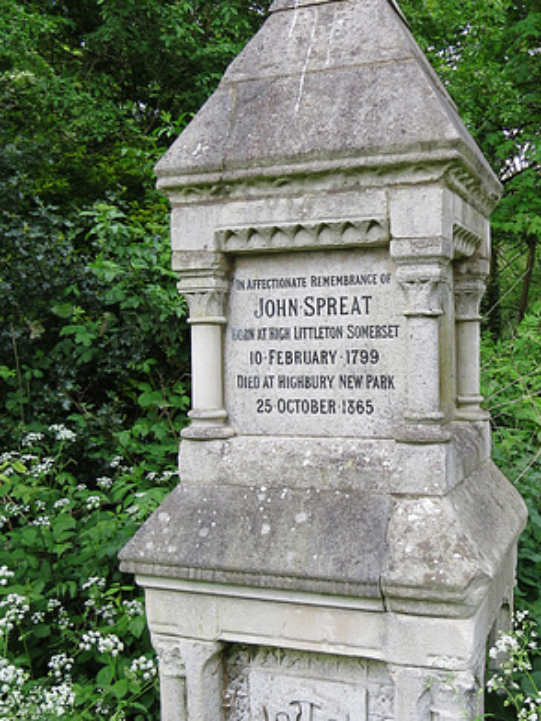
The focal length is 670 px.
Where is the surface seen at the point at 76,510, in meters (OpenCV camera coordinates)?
(-1.44, 1.12, 4.99)

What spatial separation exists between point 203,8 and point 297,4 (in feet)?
19.8

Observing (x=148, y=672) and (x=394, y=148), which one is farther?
(x=148, y=672)

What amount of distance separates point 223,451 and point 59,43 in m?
6.99

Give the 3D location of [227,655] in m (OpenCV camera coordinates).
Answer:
(-0.18, 1.22, 2.72)

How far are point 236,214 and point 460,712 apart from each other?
2.02 m

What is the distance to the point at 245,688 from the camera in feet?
8.82

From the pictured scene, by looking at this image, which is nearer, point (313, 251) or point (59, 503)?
point (313, 251)

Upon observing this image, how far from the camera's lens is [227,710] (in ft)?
8.89

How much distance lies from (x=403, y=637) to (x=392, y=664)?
0.12 metres

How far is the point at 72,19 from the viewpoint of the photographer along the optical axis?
331 inches

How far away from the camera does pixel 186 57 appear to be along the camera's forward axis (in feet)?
26.7

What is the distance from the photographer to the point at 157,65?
27.5ft

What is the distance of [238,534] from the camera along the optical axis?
8.43ft

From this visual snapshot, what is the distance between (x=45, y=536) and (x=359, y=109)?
2.97 m

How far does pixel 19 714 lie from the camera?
2610mm

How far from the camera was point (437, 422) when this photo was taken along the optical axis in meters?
2.46

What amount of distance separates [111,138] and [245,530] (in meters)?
6.55

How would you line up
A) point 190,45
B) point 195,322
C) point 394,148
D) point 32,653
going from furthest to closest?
point 190,45 > point 32,653 > point 195,322 > point 394,148

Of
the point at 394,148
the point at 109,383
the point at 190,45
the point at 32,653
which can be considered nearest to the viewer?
the point at 394,148

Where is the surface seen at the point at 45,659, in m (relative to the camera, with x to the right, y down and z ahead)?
(-1.25, 1.67, 3.71)

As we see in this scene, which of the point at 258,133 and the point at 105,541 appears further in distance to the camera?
the point at 105,541

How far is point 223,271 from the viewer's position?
2834mm
